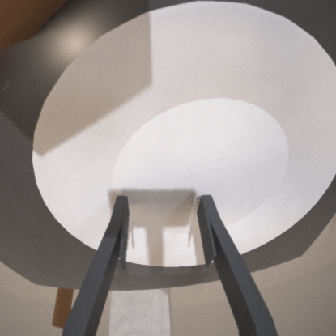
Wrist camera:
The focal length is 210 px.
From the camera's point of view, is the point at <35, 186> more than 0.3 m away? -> No.
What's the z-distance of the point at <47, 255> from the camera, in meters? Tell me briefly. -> Its depth is about 0.215 m.
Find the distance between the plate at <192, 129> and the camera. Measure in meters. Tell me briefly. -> Approximately 0.110 m.
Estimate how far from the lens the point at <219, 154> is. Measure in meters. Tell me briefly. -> Roughly 0.123 m from the viewpoint.
